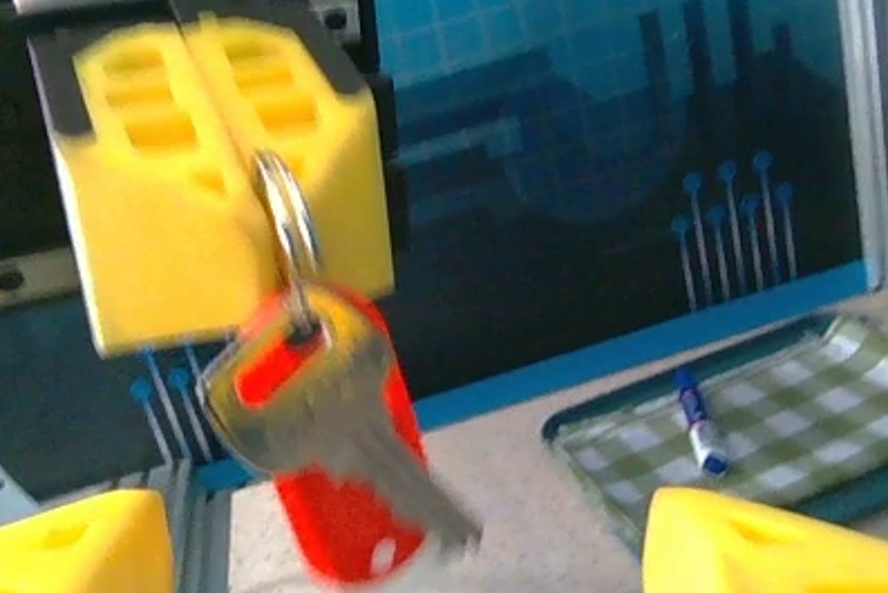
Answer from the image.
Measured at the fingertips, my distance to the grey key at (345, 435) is 2.7 cm.
